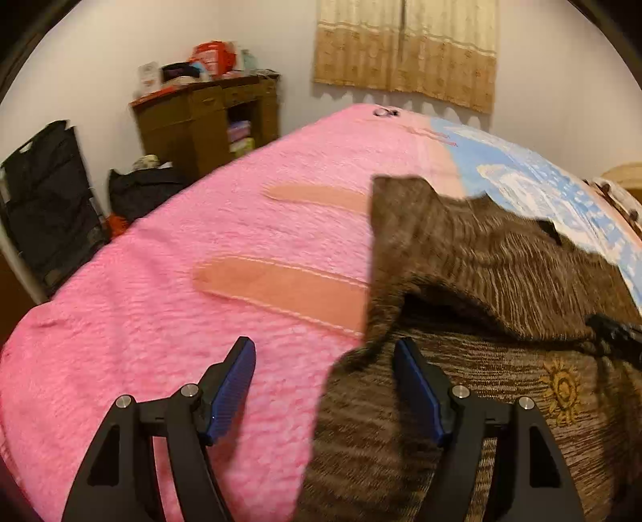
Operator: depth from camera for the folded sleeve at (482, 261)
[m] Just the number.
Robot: 0.153
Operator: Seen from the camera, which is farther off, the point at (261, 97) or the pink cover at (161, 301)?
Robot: point at (261, 97)
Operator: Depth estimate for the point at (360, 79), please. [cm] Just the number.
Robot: 143.7
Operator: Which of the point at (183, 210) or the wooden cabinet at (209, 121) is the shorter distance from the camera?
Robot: point at (183, 210)
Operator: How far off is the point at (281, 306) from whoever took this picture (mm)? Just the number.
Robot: 129
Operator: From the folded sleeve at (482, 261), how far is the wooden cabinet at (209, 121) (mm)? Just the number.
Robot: 1567
